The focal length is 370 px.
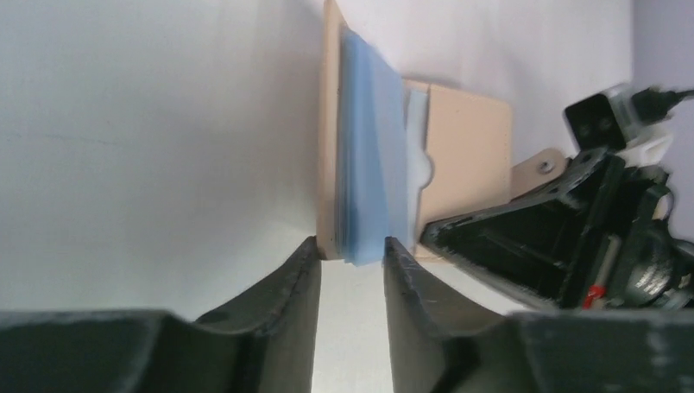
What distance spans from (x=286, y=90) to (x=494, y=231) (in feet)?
0.45

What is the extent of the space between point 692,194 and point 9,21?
0.80 metres

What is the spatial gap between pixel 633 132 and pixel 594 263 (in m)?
0.10

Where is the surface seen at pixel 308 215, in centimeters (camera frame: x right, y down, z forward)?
(-1.8, 0.9, 17.6)

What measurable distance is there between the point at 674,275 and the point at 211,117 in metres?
0.26

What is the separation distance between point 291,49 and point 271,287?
0.399 ft

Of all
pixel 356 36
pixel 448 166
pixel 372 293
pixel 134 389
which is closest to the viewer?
pixel 134 389

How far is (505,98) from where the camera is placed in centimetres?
31.0

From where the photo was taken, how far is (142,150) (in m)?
0.13

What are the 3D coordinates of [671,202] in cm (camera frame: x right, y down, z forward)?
(18.8, 0.4, 20.8)

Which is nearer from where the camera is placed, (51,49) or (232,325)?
(232,325)

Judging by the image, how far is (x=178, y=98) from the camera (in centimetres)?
14.0

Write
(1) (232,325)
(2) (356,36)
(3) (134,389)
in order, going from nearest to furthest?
1. (3) (134,389)
2. (1) (232,325)
3. (2) (356,36)

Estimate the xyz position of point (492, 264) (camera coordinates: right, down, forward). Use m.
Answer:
(0.083, 0.039, 0.208)

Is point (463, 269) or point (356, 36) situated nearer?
point (356, 36)

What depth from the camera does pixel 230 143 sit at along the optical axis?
0.15 metres

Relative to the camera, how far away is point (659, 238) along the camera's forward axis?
20.9 cm

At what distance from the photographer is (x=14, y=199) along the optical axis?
0.359 ft

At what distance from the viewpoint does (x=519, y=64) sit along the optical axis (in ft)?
1.08

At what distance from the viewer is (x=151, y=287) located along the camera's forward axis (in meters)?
0.13

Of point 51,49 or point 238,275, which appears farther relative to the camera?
point 238,275

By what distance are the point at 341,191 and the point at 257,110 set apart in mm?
50

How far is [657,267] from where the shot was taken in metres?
0.20
